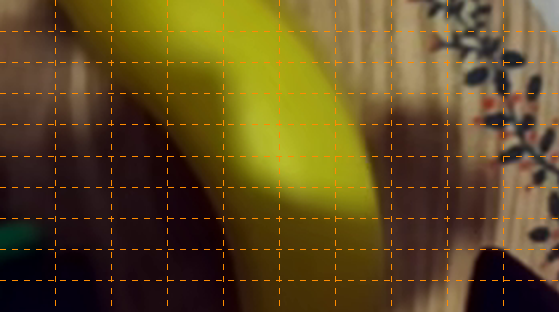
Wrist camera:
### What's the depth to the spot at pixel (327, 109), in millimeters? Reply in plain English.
I'd estimate 112 mm.

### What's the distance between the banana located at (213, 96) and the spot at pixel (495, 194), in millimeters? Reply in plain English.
Roughly 88 mm.

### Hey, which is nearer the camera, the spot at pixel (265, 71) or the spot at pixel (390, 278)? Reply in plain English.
The spot at pixel (265, 71) is in front.

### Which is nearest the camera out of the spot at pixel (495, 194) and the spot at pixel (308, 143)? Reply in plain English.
The spot at pixel (308, 143) is the nearer one.

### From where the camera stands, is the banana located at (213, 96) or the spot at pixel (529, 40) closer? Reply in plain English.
The banana located at (213, 96) is closest.

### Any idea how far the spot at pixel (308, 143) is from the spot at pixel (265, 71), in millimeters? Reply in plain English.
Around 15 mm.

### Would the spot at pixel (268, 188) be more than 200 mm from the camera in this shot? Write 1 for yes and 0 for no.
0

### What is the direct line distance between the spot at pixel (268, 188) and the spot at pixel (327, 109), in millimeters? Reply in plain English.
They're about 18 mm apart.

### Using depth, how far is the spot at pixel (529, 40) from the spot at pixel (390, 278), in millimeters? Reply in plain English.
About 72 mm, straight-line.

